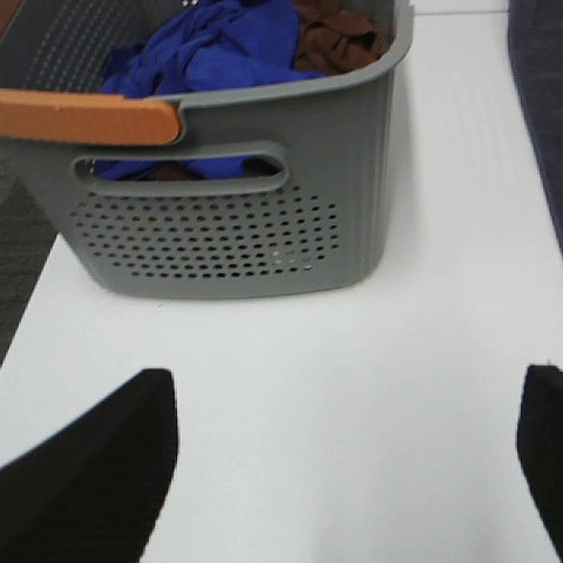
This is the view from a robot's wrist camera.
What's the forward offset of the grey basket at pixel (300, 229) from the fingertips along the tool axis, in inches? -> 10.0 in
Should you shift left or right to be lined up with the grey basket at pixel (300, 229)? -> Left
